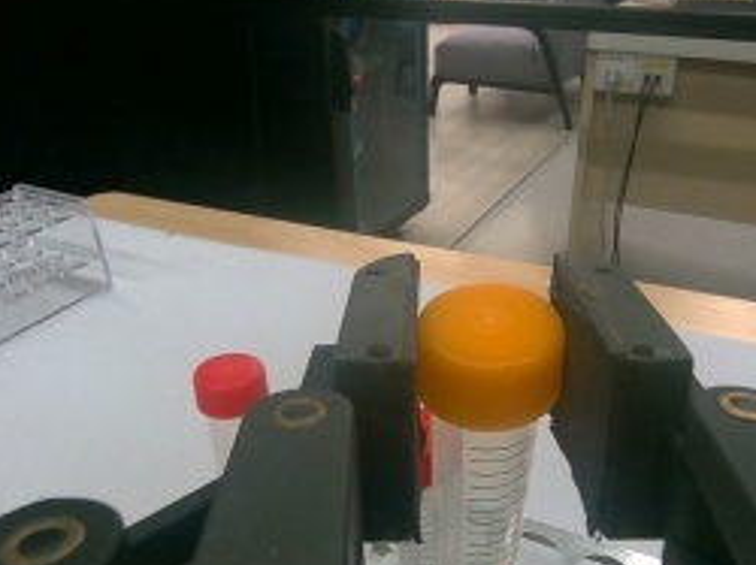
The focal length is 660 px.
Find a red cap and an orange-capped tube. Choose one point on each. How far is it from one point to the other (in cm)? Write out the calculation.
Red cap: pixel (231, 385), depth ~ 19.0 cm
Orange-capped tube: pixel (485, 391), depth ~ 9.1 cm
Offset across the image ~ 6.7 cm
Depth offset = 19.0 - 9.1 = 9.9 cm
Total distance = sqrt(offset across the image**2 + depth offset**2) = sqrt(6.7**2 + 9.9**2) = 12.0 cm
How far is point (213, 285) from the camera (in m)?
0.519
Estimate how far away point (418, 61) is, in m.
2.005
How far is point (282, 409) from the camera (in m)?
0.072
